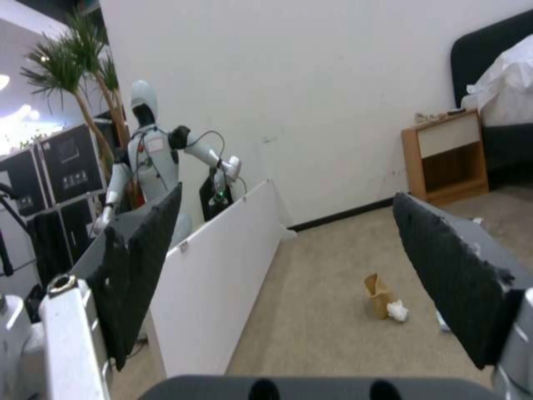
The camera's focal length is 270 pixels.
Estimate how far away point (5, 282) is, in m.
2.368
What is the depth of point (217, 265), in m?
1.057
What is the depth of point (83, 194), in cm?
289.3
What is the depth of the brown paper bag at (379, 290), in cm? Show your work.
Real size ≈ 15.9 cm
Opposite edges: (373, 274), (388, 314)
Apparent size = sqrt((388 - 373)^2 + (314 - 274)^2) = 43 px
Distance = focal length * real size / apparent size = 270 * 15.9 / 43 = 99.8 cm
